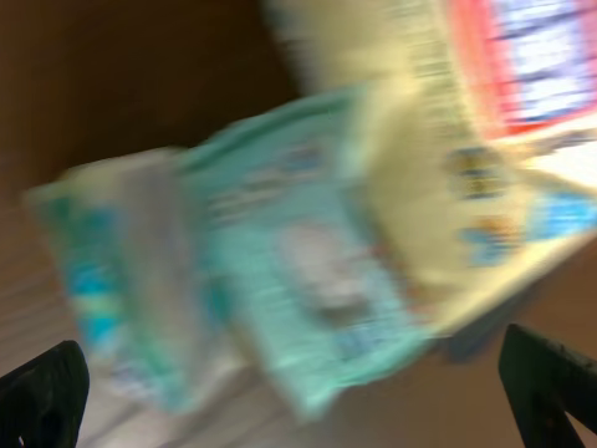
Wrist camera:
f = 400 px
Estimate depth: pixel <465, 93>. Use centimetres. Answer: Around 15.2 centimetres
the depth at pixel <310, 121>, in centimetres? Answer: Around 14.1 centimetres
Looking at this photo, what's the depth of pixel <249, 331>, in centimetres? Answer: Around 15.5 centimetres
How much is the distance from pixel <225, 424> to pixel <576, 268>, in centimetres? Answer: Around 20.1 centimetres
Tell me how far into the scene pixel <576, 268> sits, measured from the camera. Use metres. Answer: Around 0.225 metres
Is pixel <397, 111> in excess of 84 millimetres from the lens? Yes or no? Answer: Yes
